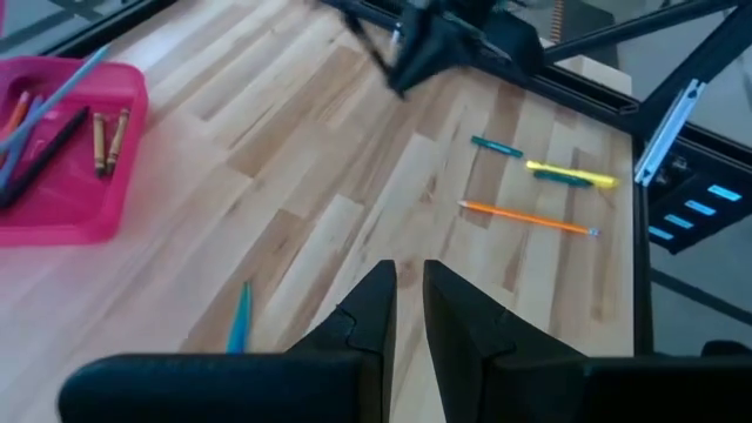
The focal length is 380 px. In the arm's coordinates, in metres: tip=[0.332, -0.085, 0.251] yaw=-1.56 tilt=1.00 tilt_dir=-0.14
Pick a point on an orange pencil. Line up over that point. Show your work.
Orange pencil: pixel (502, 212)
Going straight down, the gripper lands at: (321, 419)
Offset right in the image ≈ 0.197 m
Offset up in the image ≈ 0.231 m
Image right, in the arm's axes = (cos(yaw), sin(yaw)) = (cos(-1.56), sin(-1.56)) = (0.011, -1.000)
Image up, in the arm's axes = (-sin(yaw), cos(yaw)) = (1.000, 0.011)
Move = offset right · image right + offset up · image up = 0.197 · (0.011, -1.000) + 0.231 · (1.000, 0.011) = (0.233, -0.194) m
Target = tip + move = (0.332, -0.085) + (0.233, -0.194) = (0.565, -0.279) m
Distance to move = √(0.233² + (-0.194)²) = 0.303 m
Lined up to begin with (within 0.02 m)? 0.303 ≥ 0.02, so no
